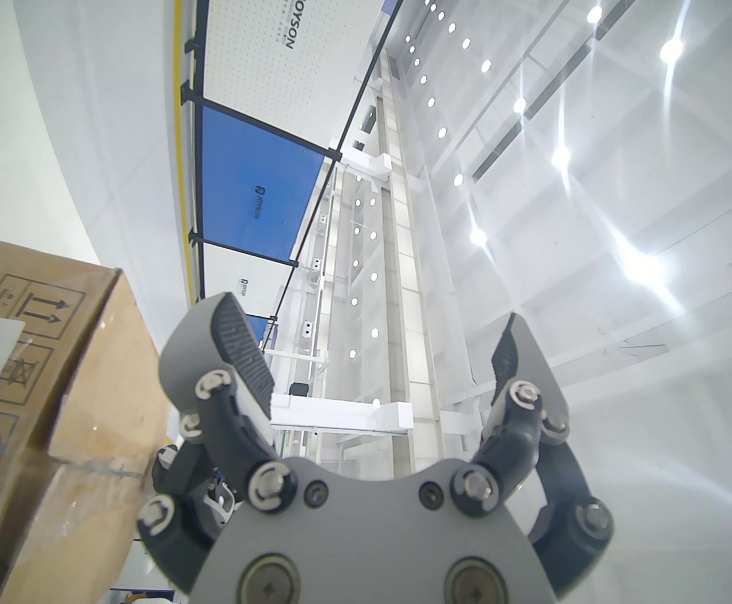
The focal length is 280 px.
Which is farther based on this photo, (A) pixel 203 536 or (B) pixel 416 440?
(B) pixel 416 440

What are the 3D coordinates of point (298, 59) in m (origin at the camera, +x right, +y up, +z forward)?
(-0.486, 1.554, 1.677)

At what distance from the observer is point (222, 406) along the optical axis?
0.069m

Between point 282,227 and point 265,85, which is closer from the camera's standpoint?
point 265,85

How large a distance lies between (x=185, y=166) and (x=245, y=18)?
121.7 centimetres

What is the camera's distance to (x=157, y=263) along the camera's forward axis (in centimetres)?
222.9

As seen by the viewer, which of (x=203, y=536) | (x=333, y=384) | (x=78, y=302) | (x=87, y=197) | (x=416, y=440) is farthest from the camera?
(x=333, y=384)

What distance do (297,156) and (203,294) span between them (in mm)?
2534

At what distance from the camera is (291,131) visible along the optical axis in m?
2.033

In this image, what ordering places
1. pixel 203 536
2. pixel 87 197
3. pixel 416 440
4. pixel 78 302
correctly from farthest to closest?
pixel 416 440 → pixel 87 197 → pixel 78 302 → pixel 203 536

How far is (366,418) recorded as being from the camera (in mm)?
5936

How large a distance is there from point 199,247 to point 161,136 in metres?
1.466

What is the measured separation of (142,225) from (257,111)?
114.3 cm

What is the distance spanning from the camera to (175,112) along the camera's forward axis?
1.787m

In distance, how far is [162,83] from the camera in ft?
4.986

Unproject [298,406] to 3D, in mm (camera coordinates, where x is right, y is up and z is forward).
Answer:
(-1639, -2284, 5892)

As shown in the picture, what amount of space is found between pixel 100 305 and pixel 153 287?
9.023ft

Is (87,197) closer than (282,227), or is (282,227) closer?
(87,197)

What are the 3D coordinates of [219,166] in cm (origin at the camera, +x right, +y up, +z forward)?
(-130.8, 114.5, 225.0)

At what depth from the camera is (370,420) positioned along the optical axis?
19.498 ft

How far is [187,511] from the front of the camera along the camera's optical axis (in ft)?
0.216

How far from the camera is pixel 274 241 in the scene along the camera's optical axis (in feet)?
9.622

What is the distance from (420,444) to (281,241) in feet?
15.395
